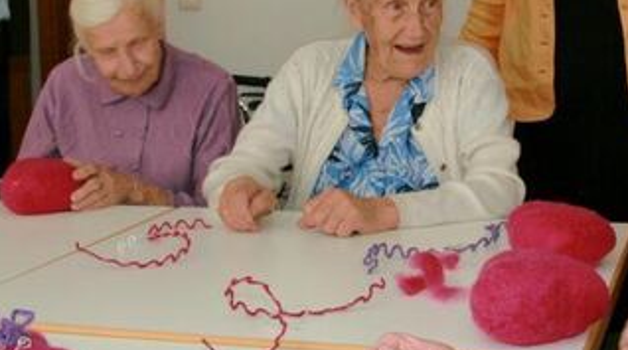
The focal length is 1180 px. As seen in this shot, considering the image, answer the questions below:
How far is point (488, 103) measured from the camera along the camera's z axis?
2.56 m

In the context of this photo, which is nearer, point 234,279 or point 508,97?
point 234,279

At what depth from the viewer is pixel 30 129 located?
9.96 ft

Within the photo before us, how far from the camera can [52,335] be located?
66.5 inches

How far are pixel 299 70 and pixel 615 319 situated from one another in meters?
0.91

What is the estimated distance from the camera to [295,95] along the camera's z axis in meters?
2.69

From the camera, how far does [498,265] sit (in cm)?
162

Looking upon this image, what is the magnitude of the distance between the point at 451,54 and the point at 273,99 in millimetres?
420

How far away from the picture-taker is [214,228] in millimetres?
2371

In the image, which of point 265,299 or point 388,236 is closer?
point 265,299

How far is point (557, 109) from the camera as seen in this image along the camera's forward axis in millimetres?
2782

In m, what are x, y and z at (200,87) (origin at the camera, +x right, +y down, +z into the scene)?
(-0.29, -0.22, 2.97)

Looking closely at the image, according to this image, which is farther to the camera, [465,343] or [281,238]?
[281,238]

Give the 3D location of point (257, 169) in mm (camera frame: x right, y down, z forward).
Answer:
(-126, -14, 2647)

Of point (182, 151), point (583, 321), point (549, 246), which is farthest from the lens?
point (182, 151)

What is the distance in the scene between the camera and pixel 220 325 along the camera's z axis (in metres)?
1.69

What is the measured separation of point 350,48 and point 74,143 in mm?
789

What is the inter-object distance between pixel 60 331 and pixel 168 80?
1.34m

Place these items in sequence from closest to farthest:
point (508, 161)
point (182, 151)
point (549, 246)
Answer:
point (549, 246) < point (508, 161) < point (182, 151)

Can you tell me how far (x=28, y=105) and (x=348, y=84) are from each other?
3401 millimetres

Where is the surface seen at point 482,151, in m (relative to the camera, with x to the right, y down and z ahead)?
(0.36, -0.05, 2.49)

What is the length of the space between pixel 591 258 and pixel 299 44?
2951 millimetres

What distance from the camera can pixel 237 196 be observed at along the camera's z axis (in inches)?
92.3
